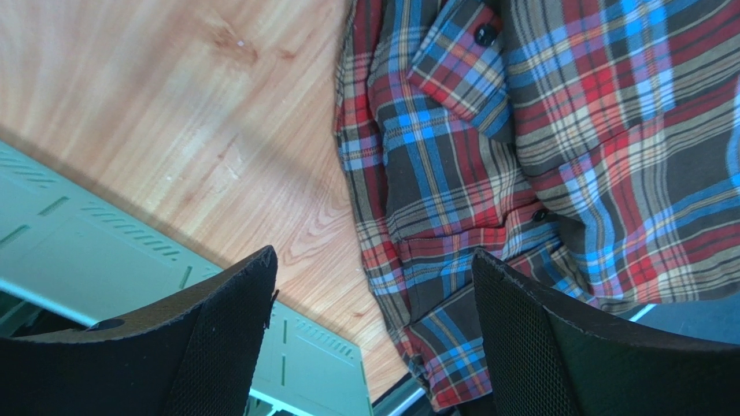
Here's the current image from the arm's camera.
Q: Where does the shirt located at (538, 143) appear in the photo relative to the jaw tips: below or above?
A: above
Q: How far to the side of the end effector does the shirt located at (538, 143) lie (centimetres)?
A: right by 10.5 centimetres
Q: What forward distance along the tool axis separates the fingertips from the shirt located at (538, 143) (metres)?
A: ~0.108 metres
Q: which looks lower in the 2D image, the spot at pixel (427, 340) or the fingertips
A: the spot at pixel (427, 340)
